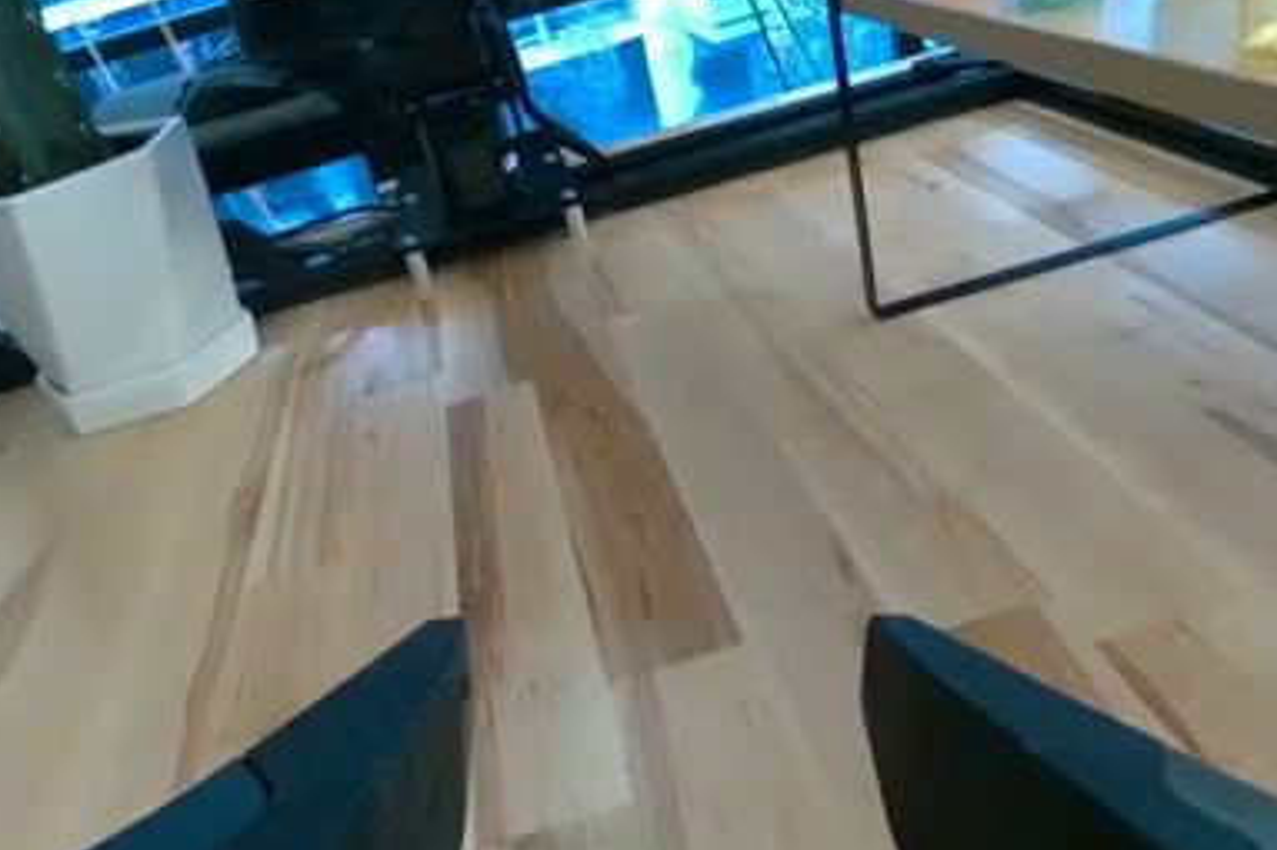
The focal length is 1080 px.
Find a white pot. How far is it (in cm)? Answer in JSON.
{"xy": [88, 258], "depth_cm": 56.1}
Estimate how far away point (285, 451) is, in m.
0.530
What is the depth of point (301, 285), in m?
0.719
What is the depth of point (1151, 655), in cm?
28.7
